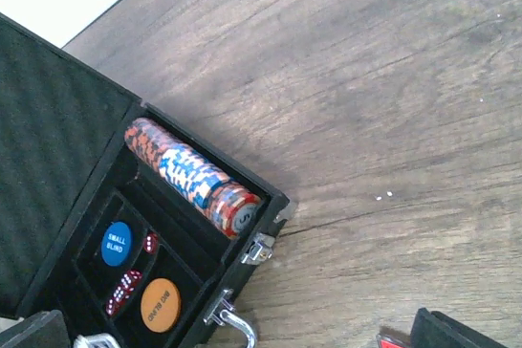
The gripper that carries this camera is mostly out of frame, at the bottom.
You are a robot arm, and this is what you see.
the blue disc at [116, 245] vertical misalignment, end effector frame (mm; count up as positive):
-143
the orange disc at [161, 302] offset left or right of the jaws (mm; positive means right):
-71
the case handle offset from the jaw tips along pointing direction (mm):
151
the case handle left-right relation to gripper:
left
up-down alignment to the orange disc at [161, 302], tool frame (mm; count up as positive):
-161
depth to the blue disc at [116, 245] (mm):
401
